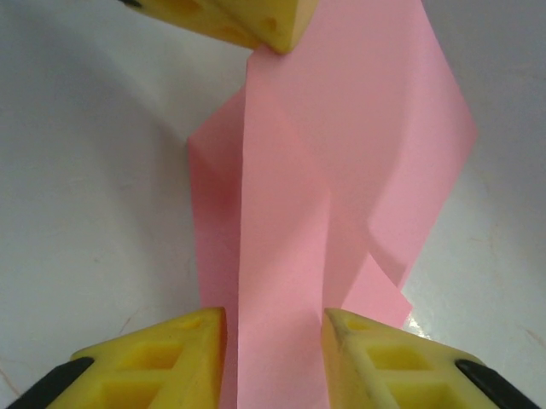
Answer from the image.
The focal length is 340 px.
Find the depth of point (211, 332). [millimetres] That's 76 millimetres.
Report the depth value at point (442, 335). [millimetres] It's roughly 126 millimetres from the lens.
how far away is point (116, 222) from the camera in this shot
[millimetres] Maybe 109 millimetres.
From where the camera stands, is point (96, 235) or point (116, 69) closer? Point (96, 235), it seems.
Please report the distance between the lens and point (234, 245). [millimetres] Roughly 117 millimetres.
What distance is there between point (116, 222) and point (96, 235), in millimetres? About 7 millimetres.
